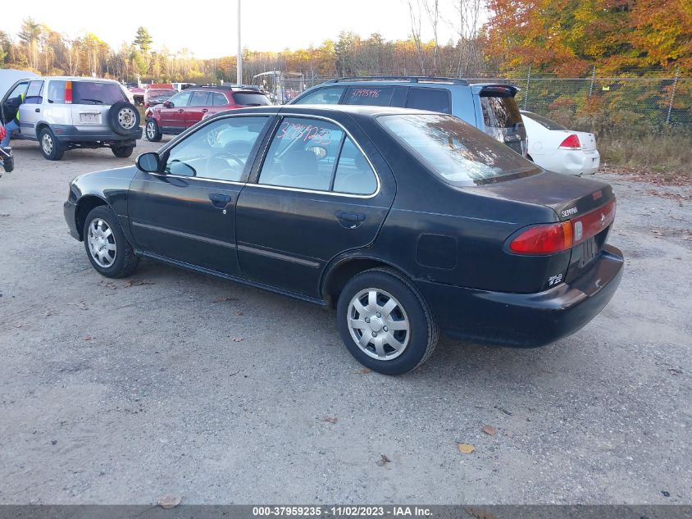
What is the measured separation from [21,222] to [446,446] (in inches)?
269

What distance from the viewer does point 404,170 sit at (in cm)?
351

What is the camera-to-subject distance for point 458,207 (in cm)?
326

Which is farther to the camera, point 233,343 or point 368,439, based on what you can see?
point 233,343

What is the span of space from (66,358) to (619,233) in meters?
6.81

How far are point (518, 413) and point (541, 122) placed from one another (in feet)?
29.5

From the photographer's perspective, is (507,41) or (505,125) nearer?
(505,125)

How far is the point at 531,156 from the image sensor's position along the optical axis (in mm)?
10771

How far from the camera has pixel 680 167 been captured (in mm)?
13798

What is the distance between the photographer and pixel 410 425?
10.5 feet

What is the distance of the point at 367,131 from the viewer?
3715 mm

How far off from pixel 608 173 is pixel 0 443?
14176 millimetres

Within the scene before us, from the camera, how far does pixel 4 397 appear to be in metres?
3.38

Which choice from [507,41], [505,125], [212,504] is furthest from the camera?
[507,41]

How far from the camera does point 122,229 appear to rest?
17.0 ft

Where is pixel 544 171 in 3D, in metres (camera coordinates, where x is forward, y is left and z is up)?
(4.21, -1.48, 0.65)

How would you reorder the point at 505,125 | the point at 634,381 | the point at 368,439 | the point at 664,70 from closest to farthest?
1. the point at 368,439
2. the point at 634,381
3. the point at 505,125
4. the point at 664,70

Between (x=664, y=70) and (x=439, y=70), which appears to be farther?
(x=439, y=70)

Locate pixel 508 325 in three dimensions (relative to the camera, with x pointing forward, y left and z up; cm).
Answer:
(321, -92, -38)

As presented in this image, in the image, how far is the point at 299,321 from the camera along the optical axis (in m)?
4.59

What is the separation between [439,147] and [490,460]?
6.63ft

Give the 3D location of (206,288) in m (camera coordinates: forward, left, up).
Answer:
(5.29, 1.30, -0.27)

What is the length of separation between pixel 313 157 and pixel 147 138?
16.3 metres
